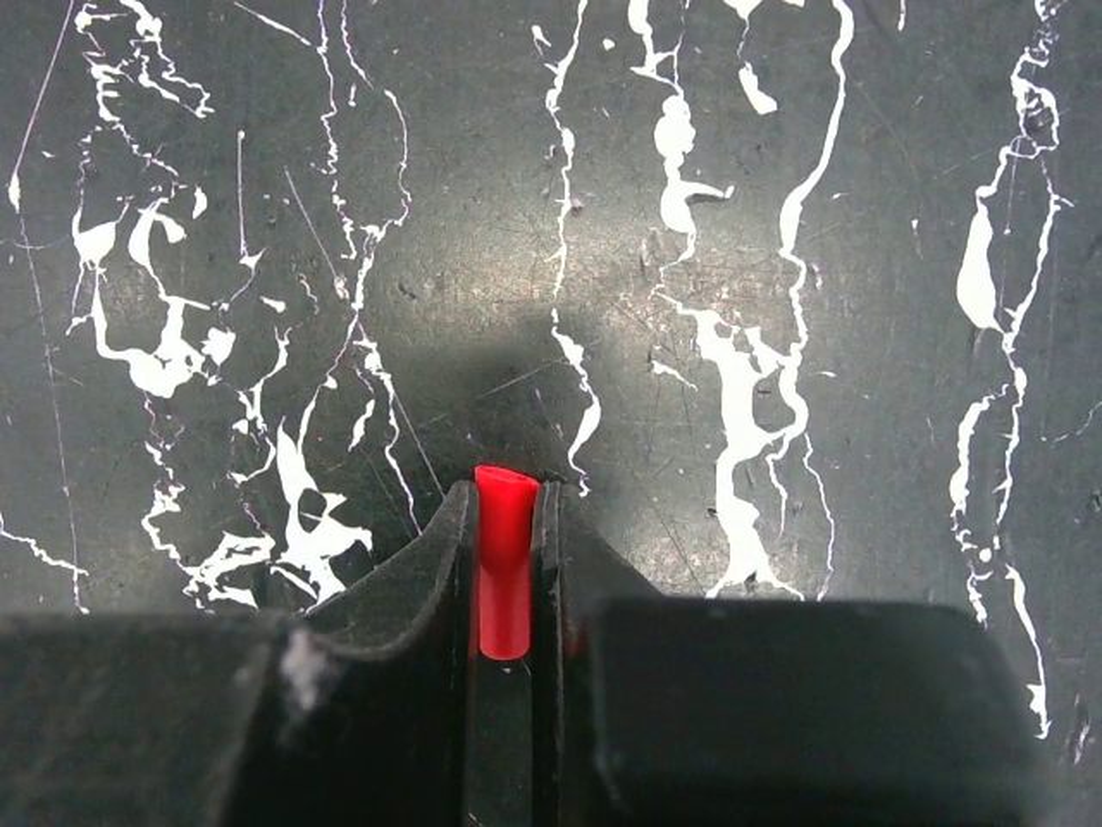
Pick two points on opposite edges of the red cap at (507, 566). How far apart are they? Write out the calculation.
Physical size ≈ 4.2 cm
Edges: (507, 469), (507, 659)
Size in pixels = 659 - 469 = 190 px
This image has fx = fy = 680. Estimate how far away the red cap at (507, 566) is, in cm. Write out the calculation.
Distance = focal length × physical size / size in pixels = 680 × 4.2 / 190 = 15.0 cm
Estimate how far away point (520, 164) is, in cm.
14.5
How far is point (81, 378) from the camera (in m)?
0.148
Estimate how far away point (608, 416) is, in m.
0.151
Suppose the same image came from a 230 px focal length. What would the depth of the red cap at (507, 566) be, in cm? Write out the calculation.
Distance = focal length × physical size / size in pixels = 230 × 4.2 / 190 = 5.1 cm
